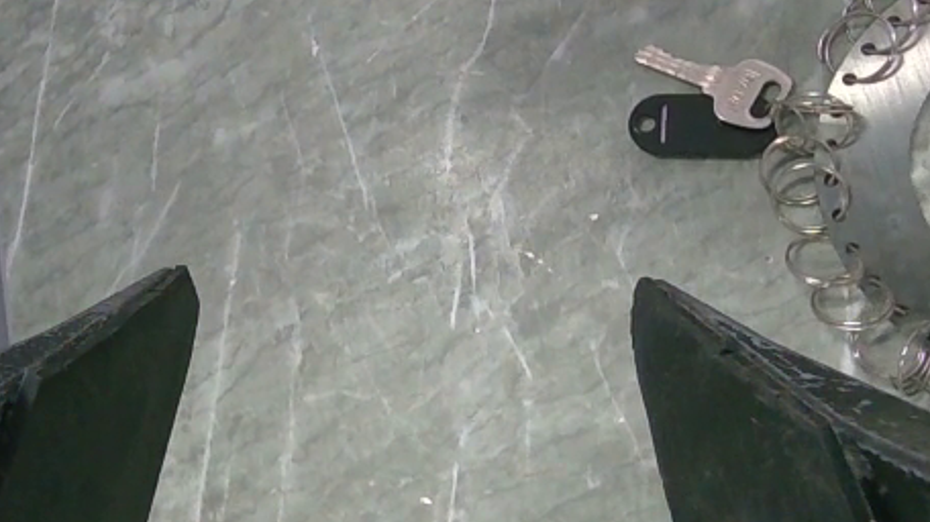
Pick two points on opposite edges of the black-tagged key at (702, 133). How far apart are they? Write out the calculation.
True size ≈ 2.3 cm
Endpoints: (702, 94), (702, 160)
Size in the image = 160 - 94 = 66 px
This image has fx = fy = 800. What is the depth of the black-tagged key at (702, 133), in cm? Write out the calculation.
Distance = focal length * true size / size in the image = 800 * 2.3 / 66 = 27.9 cm
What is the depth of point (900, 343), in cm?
24.3
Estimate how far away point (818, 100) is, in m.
0.263
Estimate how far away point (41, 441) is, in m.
0.090
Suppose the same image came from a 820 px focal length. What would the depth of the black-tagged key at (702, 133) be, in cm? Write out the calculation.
Distance = focal length * true size / size in the image = 820 * 2.3 / 66 = 28.6 cm
